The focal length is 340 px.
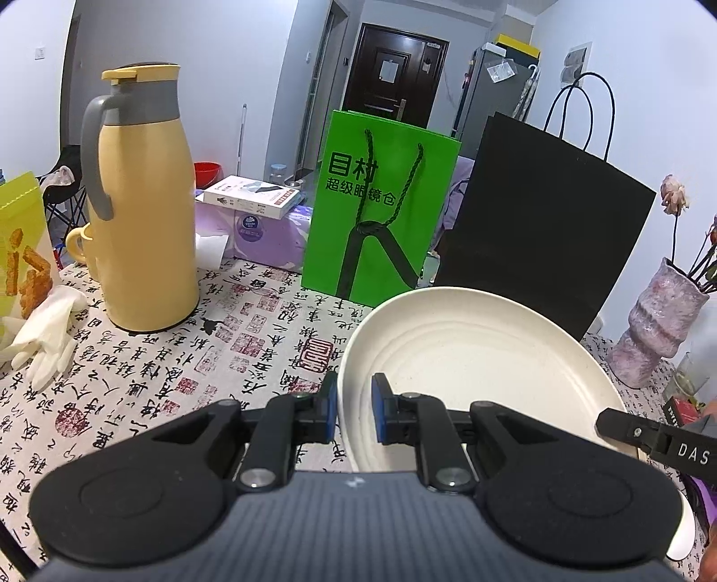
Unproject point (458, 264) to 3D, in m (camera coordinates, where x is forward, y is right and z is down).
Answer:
(0.471, 0.149, -0.049)

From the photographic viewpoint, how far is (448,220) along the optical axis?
43.96 inches

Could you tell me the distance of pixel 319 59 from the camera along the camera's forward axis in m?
2.90

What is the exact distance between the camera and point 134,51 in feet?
6.75

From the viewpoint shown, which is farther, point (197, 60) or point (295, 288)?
point (197, 60)

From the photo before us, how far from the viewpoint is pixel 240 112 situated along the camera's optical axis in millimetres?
2389

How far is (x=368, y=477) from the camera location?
61 mm

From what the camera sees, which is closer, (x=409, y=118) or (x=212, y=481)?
(x=212, y=481)

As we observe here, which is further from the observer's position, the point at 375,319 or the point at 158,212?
the point at 158,212

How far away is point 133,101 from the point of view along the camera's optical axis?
9.40 inches

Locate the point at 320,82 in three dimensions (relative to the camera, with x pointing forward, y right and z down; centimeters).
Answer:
(336.8, -43.3, -256.0)

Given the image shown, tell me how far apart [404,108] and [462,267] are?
460.4cm

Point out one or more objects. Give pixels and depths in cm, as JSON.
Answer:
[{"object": "green bag", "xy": [381, 210], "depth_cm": 45.6}, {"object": "printed tablecloth", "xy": [179, 381], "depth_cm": 33.5}, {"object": "large cream plate", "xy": [474, 362], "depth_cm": 21.0}, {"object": "black bag", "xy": [538, 224], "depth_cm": 40.5}, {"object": "yellow jug", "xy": [143, 215], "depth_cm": 29.7}]

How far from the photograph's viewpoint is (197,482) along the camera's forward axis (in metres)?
0.05

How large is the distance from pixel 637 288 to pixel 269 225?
1.22 metres

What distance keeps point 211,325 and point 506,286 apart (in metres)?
0.42

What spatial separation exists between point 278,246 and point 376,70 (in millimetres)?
4670

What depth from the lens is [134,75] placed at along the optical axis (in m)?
0.22
